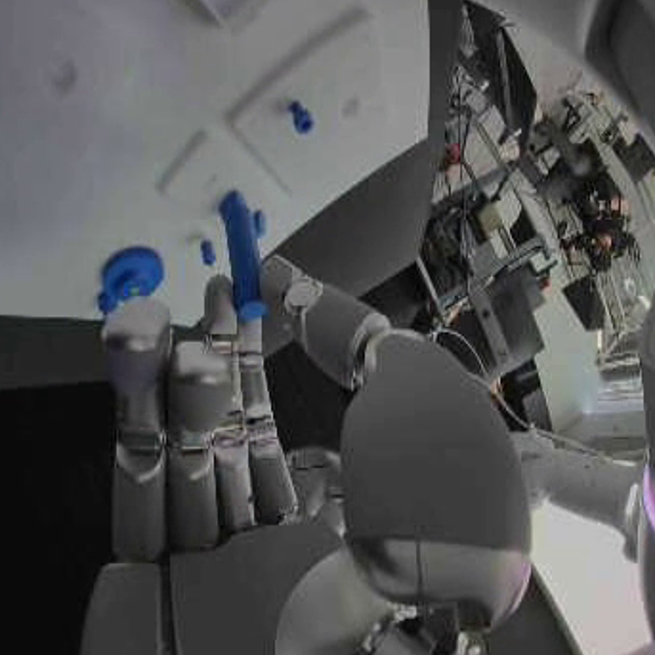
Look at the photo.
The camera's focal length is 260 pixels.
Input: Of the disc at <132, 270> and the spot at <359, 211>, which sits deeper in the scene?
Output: the spot at <359, 211>
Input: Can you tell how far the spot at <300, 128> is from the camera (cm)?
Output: 15.8 centimeters
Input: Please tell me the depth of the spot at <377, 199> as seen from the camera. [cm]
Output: 34.2 centimeters
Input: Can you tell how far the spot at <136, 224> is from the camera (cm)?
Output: 16.7 centimeters
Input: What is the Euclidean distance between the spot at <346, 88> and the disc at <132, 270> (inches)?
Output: 8.5 inches
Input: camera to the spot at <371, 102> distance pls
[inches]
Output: 7.5 inches
